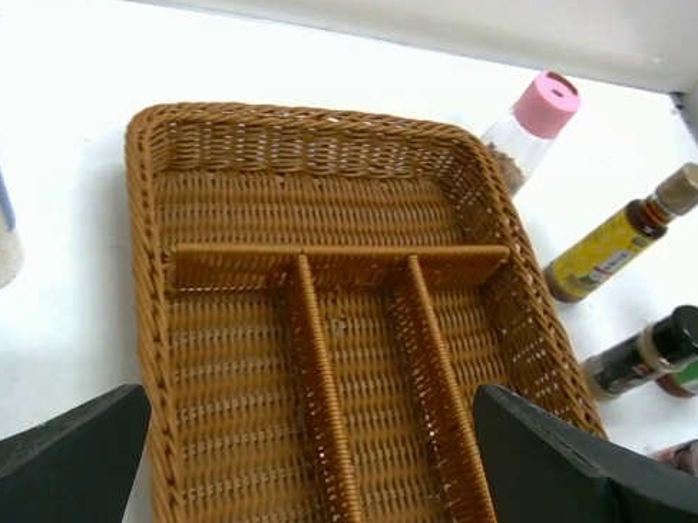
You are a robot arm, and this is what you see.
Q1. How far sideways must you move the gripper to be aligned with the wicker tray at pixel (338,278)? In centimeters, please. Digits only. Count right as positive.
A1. +1.4

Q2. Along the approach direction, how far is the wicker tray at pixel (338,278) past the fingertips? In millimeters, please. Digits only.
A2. 212

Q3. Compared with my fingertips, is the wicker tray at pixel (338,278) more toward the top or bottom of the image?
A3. top

